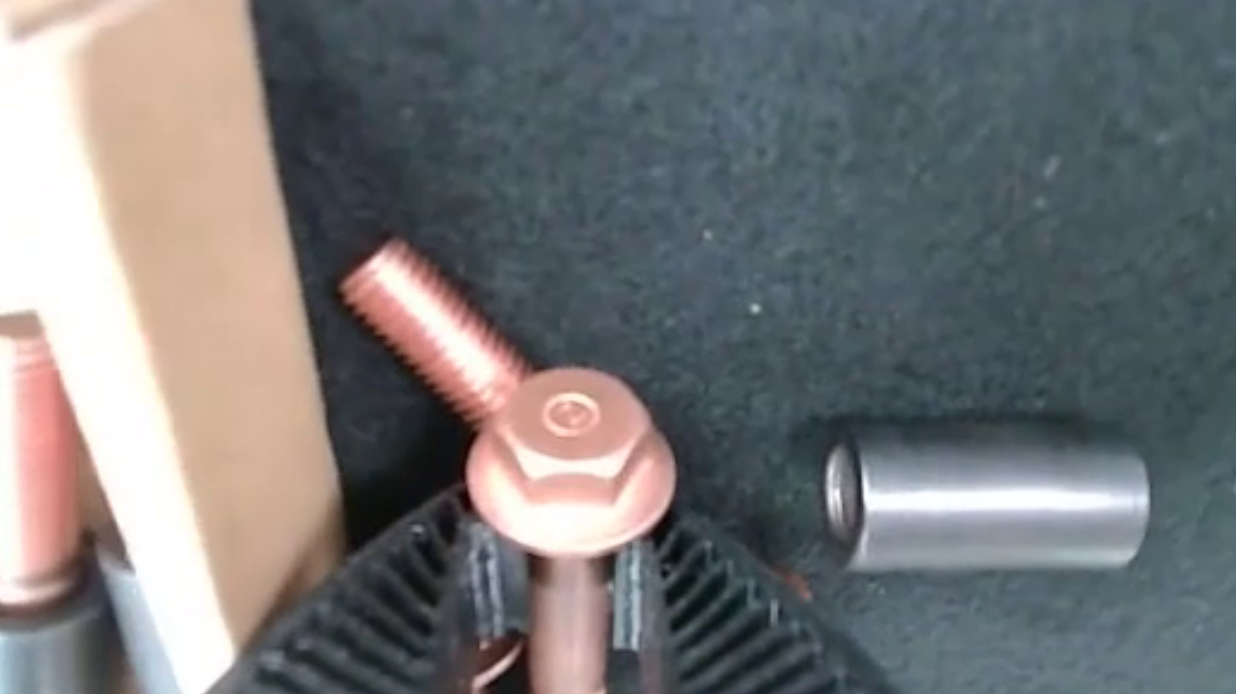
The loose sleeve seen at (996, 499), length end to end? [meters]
0.035 m

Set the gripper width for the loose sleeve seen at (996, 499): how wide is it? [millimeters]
17 mm

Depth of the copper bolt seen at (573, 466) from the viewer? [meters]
0.104 m

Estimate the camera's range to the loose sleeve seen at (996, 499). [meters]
0.118 m

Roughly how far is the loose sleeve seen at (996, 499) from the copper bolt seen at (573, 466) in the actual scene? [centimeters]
4.7 cm

